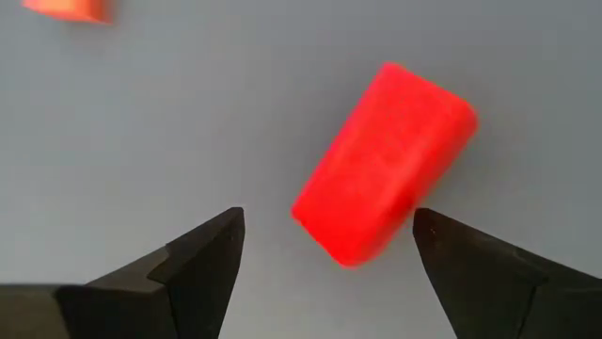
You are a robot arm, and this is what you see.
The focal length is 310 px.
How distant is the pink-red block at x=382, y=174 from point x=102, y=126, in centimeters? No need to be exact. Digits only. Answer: 15
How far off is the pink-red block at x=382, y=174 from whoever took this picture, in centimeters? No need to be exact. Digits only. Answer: 10
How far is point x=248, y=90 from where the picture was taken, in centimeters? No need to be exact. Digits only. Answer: 14
